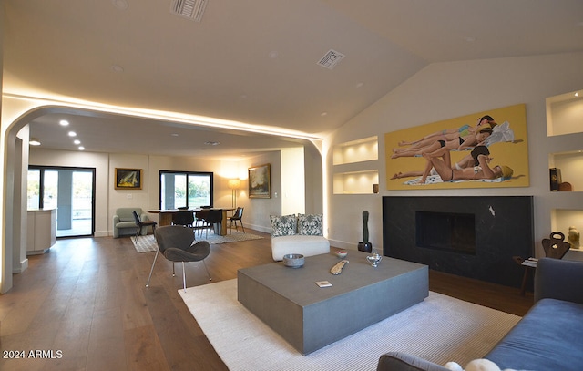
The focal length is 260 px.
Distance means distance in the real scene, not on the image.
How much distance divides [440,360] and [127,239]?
7886mm

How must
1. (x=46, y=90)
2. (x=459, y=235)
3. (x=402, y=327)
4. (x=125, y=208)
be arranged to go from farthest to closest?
(x=125, y=208), (x=459, y=235), (x=46, y=90), (x=402, y=327)

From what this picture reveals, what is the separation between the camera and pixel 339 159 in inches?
235

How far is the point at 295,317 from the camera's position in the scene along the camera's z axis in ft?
6.41

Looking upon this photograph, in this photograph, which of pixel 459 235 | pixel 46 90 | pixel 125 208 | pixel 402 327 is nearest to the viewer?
pixel 402 327

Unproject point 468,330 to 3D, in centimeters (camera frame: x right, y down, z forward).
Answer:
(153, 125, 225)

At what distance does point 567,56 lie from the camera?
9.68ft

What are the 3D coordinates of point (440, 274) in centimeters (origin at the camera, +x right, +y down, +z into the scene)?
(221, 133, 389)

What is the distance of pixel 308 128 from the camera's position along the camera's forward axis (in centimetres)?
568

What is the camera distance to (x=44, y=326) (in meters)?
2.41

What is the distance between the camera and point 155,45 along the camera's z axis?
2.82 m

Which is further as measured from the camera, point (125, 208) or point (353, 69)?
point (125, 208)

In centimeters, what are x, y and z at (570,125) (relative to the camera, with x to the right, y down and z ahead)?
(329, -71, 308)

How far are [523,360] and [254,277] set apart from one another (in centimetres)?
198

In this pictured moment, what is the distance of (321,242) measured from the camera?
4469 mm

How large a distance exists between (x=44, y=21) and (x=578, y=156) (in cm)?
573

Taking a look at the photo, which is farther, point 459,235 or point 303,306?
point 459,235

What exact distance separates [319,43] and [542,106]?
9.03 ft

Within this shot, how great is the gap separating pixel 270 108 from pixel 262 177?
450 centimetres

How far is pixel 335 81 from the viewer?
4039mm

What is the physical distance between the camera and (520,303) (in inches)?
111

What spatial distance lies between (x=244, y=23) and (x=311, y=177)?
436 centimetres

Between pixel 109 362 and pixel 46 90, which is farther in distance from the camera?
pixel 46 90
